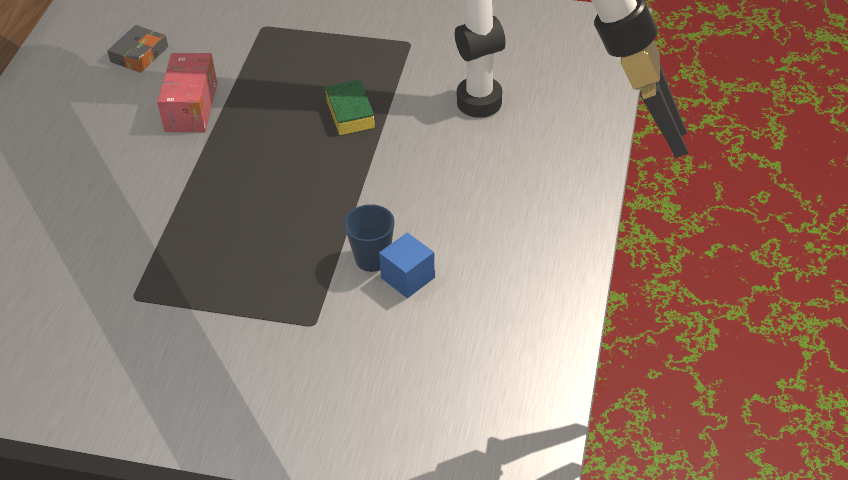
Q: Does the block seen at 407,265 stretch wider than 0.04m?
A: yes
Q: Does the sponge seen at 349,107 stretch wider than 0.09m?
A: no
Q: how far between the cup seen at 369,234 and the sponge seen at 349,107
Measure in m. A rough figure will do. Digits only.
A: 0.3
